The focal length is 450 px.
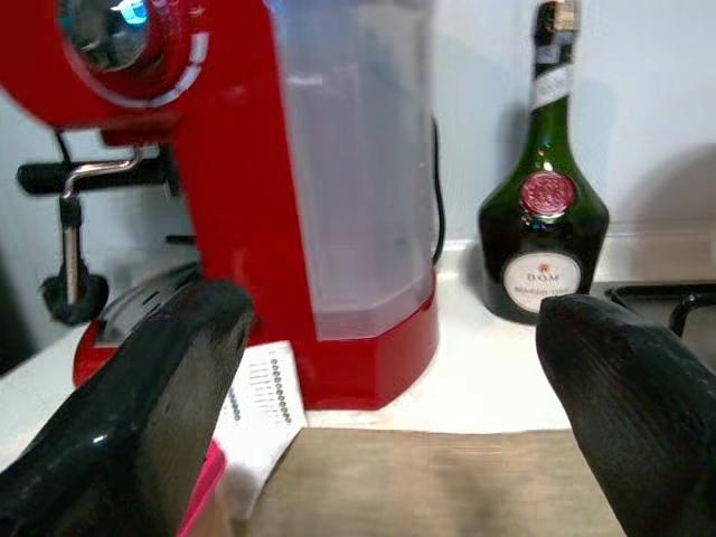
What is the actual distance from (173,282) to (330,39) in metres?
0.29

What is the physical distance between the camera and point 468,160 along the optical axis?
17.24 inches

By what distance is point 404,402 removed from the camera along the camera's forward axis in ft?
0.97

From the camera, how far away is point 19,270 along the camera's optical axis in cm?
56.5

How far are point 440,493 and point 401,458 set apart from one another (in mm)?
31

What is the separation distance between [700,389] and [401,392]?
9.80 inches

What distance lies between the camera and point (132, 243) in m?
0.53

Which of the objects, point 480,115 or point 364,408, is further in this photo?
point 480,115

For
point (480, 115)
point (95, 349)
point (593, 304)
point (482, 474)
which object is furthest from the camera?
point (480, 115)

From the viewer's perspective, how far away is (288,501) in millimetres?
222

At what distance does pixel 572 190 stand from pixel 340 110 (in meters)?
0.20

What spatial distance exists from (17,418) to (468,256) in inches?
15.68

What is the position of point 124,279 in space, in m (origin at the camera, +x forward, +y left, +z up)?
(0.548, 0.280, -0.021)

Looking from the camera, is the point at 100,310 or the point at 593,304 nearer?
the point at 593,304

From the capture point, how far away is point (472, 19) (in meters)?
0.40

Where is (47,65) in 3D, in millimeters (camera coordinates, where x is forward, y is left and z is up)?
(231, 157, 100)

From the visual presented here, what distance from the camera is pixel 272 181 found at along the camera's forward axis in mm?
242

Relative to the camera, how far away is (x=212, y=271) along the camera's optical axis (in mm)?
269

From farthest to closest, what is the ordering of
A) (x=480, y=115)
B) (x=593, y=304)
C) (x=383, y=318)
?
(x=480, y=115), (x=383, y=318), (x=593, y=304)

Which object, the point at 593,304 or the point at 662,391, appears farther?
the point at 593,304

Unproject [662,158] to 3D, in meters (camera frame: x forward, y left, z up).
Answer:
(0.411, -0.280, 0.094)

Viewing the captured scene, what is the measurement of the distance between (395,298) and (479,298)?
17.5cm

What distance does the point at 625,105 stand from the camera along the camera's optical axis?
401 mm
